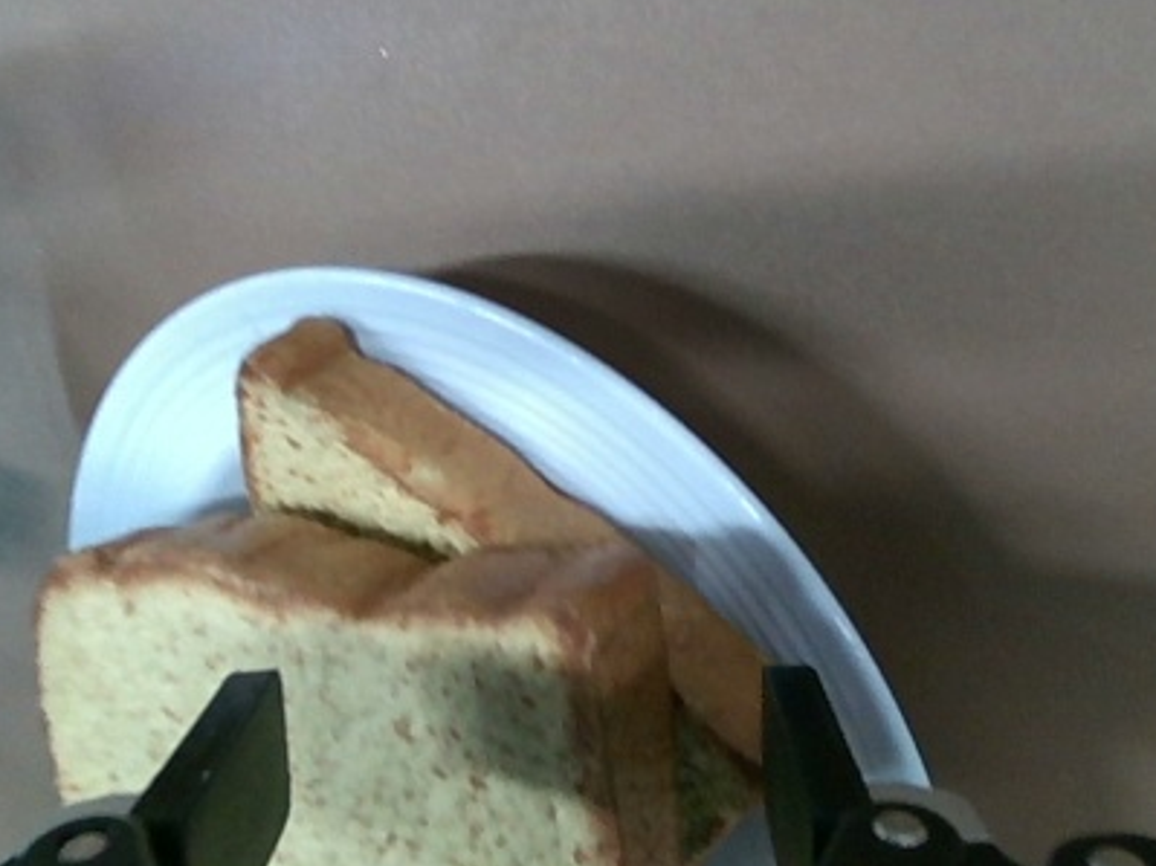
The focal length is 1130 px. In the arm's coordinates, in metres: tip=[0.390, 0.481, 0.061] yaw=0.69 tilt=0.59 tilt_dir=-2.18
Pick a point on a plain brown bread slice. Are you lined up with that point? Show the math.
Plain brown bread slice: at (479, 838)
Going straight down, the gripper lands at: (523, 708)
Offset right in the image ~ 0.000 m
Offset up in the image ~ -0.016 m
Image right, in the arm's axes = (cos(yaw), sin(yaw)) = (cos(0.69), sin(0.69)) = (0.771, 0.637)
Image up, in the arm's axes = (-sin(yaw), cos(yaw)) = (-0.637, 0.771)
Move = offset right * image right + offset up * image up = 0.000 * (0.771, 0.637) + (-0.016) * (-0.637, 0.771) = (0.010, -0.012) m
New position = tip + move = (0.390, 0.481) + (0.010, -0.012) = (0.400, 0.469) m
Distance to move = sqrt(0.010**2 + (-0.012)**2) = 0.016 m
Lined up (within 0.02 m)? 0.016 < 0.02, so yes
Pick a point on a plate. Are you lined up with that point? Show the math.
Plate: at (586, 427)
Going straight down, the gripper lands at: (523, 708)
Offset right in the image ~ -0.004 m
Offset up in the image ~ 0.034 m
Image right, in the arm's axes = (cos(yaw), sin(yaw)) = (cos(0.69), sin(0.69)) = (0.771, 0.637)
Image up, in the arm's axes = (-sin(yaw), cos(yaw)) = (-0.637, 0.771)
Move = offset right * image right + offset up * image up = -0.004 * (0.771, 0.637) + 0.034 * (-0.637, 0.771) = (-0.025, 0.024) m
New position = tip + move = (0.390, 0.481) + (-0.025, 0.024) = (0.365, 0.505) m
Distance to move = sqrt((-0.025)**2 + 0.024**2) = 0.035 m
Lined up (within 0.02 m)? 0.035 >= 0.02, so no
